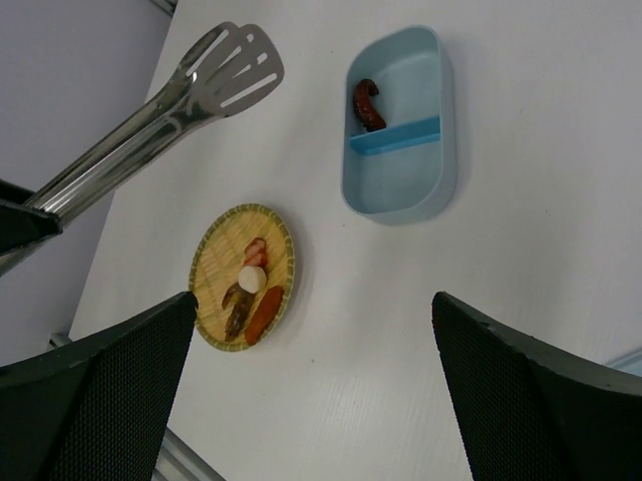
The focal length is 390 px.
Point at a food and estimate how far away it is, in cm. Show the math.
Pixel: (366, 112)
Edge pixels: (362, 80), (373, 130)
Size in the image = √((373 - 362)² + (130 - 80)²) = 51 px
True size ≈ 5.5 cm
Distance from the camera = focal length × true size / size in the image = 390 × 5.5 / 51 = 42.1 cm
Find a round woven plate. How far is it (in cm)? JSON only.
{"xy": [219, 256], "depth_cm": 51.2}
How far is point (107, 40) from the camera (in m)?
0.769
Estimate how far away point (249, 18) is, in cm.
62.2
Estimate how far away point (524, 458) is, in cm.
8.3
